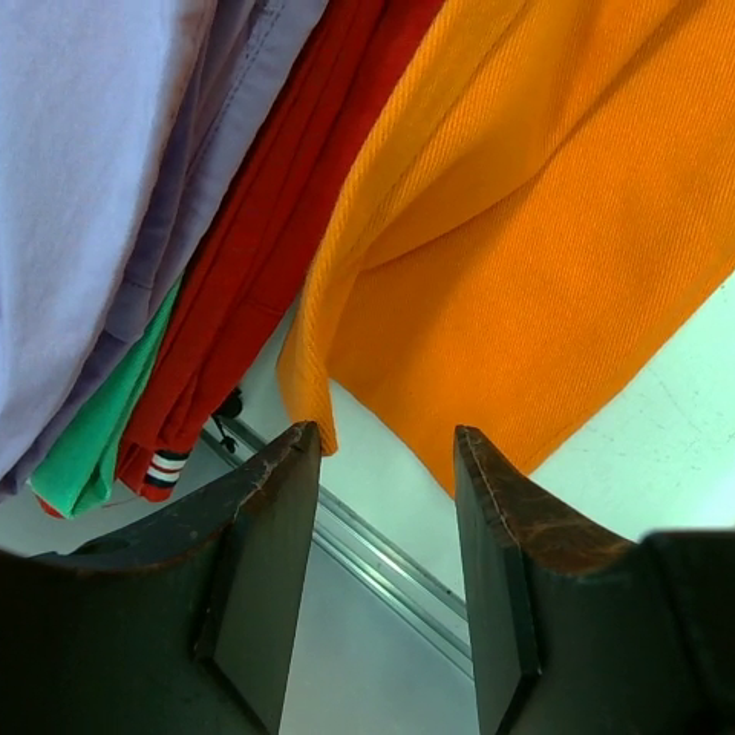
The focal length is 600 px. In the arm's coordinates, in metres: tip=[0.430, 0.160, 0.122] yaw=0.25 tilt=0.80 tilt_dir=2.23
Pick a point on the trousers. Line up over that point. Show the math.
Trousers: at (541, 247)
Spot straight below the gripper: (491, 374)
Offset right in the image ≈ 0.018 m
Offset up in the image ≈ 0.051 m
Image right, in the arm's axes = (cos(yaw), sin(yaw)) = (cos(0.25), sin(0.25)) = (0.969, 0.247)
Image up, in the arm's axes = (-sin(yaw), cos(yaw)) = (-0.247, 0.969)
Move = offset right * image right + offset up * image up = 0.018 * (0.969, 0.247) + 0.051 * (-0.247, 0.969) = (0.005, 0.054) m
Goal = tip + move = (0.430, 0.160) + (0.005, 0.054) = (0.435, 0.214) m
Length of the move = sqrt(0.005^2 + 0.054^2) = 0.054 m
Already lined up (within 0.02 m)? 0.054 >= 0.02, so no
